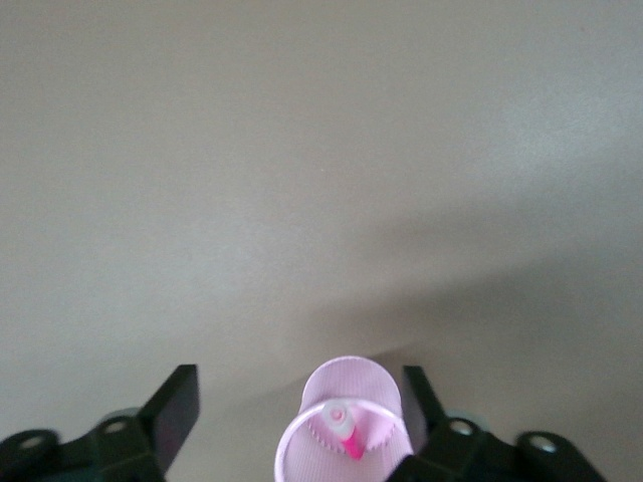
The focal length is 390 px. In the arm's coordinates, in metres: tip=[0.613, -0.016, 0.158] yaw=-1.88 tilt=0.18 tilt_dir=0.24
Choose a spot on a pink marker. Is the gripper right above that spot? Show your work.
Pink marker: pixel (345, 429)
Going straight down, the gripper lands at: (332, 332)
Error right in the picture: about 0.010 m
Error up in the picture: about -0.072 m
Picture right, in the arm's axes = (cos(yaw), sin(yaw)) = (cos(-1.88), sin(-1.88)) = (-0.304, -0.953)
Picture up, in the arm's axes = (-sin(yaw), cos(yaw)) = (0.953, -0.304)
Move = error right * picture right + error up * picture up = 0.010 * (-0.304, -0.953) + (-0.072) * (0.953, -0.304) = (-0.072, 0.012) m
New position = tip + move = (0.613, -0.016) + (-0.072, 0.012) = (0.541, -0.004) m
Distance to move = sqrt((-0.072)^2 + 0.012^2) = 0.073 m
Lined up (within 0.02 m)? 0.073 >= 0.02, so no
